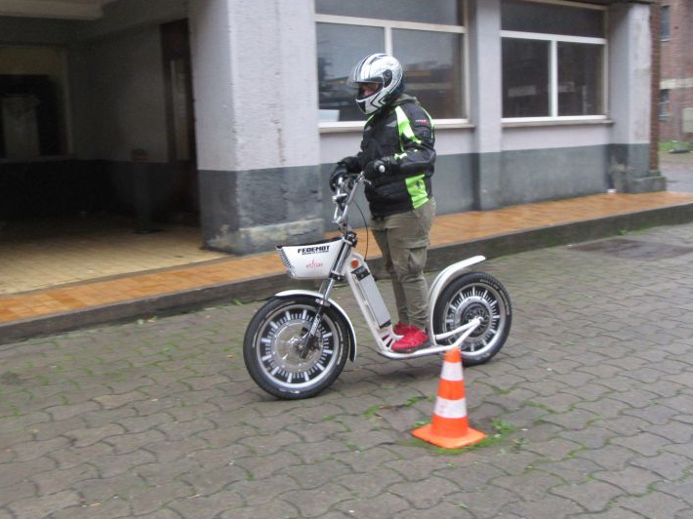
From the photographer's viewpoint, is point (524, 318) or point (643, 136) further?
point (643, 136)

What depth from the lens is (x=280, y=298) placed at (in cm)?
448

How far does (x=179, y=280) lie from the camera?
23.4 feet

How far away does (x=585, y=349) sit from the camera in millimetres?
5466

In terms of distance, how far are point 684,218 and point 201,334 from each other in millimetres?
8284

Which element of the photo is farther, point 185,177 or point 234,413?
point 185,177

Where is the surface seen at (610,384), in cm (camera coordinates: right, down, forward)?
(170, 80, 475)

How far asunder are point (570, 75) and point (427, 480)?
10.1 m

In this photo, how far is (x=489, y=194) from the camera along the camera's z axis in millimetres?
10942

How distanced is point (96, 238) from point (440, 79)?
515cm

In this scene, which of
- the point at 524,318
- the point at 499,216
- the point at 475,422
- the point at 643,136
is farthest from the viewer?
the point at 643,136

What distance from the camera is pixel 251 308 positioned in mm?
6889

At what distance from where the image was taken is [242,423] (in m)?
4.38

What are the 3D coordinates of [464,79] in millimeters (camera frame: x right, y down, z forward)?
(1722, -2637, 10677)

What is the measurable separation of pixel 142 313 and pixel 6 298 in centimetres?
123

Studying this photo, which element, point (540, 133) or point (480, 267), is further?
point (540, 133)

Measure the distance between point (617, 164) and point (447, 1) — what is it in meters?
4.60

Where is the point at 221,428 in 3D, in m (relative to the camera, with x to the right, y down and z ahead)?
(-0.70, 0.95, 4.32)

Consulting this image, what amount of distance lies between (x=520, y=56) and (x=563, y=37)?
44.2 inches

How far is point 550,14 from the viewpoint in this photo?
11698mm

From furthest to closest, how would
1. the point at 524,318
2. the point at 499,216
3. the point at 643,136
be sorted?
the point at 643,136 > the point at 499,216 > the point at 524,318

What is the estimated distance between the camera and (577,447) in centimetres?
390

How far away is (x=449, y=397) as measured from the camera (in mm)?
3966
